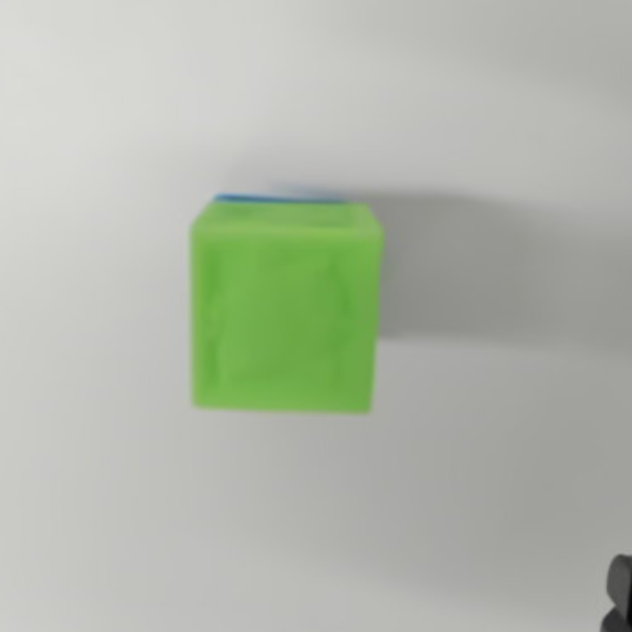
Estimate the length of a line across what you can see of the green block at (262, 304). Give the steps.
Physical size ≈ 5.3 cm
Edge pixels: (191, 302), (378, 308)
Size in the image = √((378 − 191)² + (308 − 302)²) = 187 px
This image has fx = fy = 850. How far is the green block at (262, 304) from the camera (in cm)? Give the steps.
Distance = focal length × physical size ÷ size in the image = 850 × 5.3 ÷ 187 = 24.1 cm
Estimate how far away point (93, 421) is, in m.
0.36
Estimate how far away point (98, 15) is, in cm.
31.9
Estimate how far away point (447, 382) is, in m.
0.36
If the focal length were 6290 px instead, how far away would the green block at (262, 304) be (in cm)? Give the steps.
Distance = focal length × physical size ÷ size in the image = 6290 × 5.3 ÷ 187 = 178.3 cm
